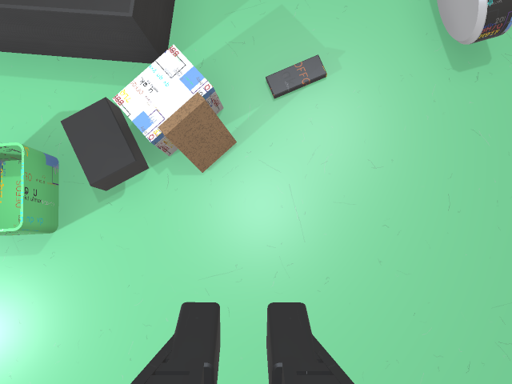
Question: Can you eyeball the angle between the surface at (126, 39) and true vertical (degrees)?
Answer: 0

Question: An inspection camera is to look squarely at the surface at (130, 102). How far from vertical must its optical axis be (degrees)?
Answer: 0

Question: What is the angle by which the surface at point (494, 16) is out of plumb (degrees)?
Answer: 32

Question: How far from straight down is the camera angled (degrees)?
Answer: 9

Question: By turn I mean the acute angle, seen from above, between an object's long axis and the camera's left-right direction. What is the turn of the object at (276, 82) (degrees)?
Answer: 22

